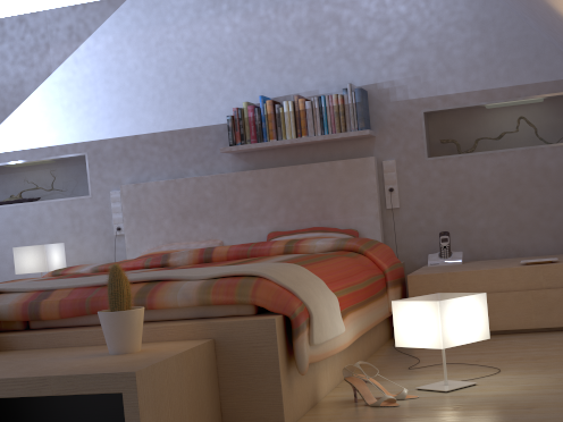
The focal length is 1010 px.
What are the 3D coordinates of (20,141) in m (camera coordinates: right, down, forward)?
(-1.76, -0.47, 6.72)

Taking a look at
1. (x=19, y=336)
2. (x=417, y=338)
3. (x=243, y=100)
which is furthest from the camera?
(x=243, y=100)

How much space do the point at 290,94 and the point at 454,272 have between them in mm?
1756

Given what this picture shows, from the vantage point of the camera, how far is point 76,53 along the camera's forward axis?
6.61 meters

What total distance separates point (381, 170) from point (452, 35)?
0.88 meters

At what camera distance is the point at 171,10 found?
6.44 m

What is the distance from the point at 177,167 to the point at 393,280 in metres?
1.97

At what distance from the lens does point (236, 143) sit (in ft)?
20.1

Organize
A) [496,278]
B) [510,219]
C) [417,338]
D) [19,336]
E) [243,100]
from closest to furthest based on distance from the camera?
1. [19,336]
2. [417,338]
3. [496,278]
4. [510,219]
5. [243,100]

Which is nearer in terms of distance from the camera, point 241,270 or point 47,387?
point 47,387

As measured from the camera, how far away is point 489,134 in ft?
20.5

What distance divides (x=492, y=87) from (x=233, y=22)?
163cm

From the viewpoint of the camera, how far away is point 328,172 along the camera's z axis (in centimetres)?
609

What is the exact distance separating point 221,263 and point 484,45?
2359 millimetres

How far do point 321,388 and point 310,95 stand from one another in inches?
114

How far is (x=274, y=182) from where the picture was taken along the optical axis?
6.17 metres

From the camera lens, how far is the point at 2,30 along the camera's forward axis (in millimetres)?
6744

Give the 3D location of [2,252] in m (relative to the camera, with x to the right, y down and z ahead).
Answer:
(-1.90, 0.28, 6.77)

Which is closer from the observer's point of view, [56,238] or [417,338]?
[417,338]

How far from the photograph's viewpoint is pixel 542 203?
5.88 m

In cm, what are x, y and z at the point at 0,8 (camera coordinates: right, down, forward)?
(-189, -136, 675)

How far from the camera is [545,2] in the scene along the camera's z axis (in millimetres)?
4777

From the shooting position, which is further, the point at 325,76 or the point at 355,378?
the point at 325,76
